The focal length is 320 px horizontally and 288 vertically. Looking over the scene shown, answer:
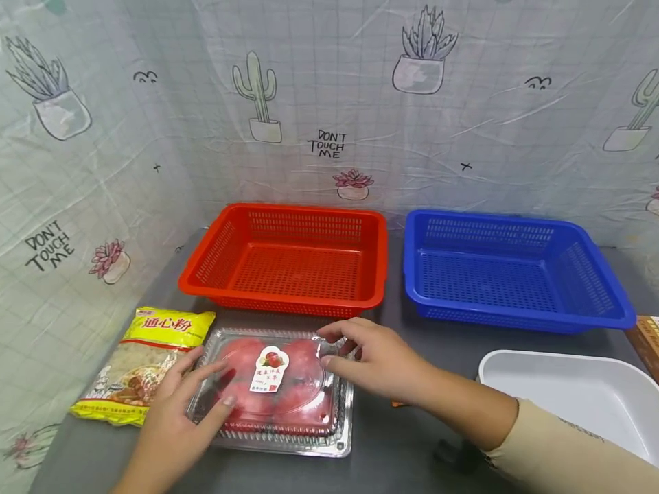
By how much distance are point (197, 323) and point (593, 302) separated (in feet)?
2.255

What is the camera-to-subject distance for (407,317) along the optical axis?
60.9 centimetres

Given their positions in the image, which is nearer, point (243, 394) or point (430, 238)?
point (243, 394)

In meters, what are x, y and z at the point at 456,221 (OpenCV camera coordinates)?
(0.274, -0.060, 0.687)

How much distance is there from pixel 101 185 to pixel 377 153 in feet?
1.510

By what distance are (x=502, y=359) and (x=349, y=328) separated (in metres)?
0.250

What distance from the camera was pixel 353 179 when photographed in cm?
66.7

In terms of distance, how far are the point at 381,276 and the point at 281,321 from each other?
8.70 inches

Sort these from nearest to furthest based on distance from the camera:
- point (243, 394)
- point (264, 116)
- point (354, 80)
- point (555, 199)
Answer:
point (243, 394), point (354, 80), point (264, 116), point (555, 199)

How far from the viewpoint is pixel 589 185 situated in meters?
0.616

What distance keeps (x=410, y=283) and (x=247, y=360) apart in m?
0.288

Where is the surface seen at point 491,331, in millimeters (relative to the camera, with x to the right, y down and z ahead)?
(294, 170, 574)

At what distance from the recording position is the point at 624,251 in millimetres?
724

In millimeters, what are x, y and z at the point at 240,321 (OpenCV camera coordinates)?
(-170, 158, 623)

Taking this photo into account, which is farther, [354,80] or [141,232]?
[141,232]

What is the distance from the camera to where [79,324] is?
491mm

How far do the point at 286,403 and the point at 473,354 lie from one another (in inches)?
12.98

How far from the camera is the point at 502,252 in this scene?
0.714 m

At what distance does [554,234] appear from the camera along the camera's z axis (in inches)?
25.83

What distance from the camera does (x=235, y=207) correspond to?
718 mm

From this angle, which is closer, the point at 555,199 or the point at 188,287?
the point at 188,287

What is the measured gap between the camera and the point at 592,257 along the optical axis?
1.874 ft

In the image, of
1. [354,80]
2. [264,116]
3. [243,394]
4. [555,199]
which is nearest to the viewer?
[243,394]
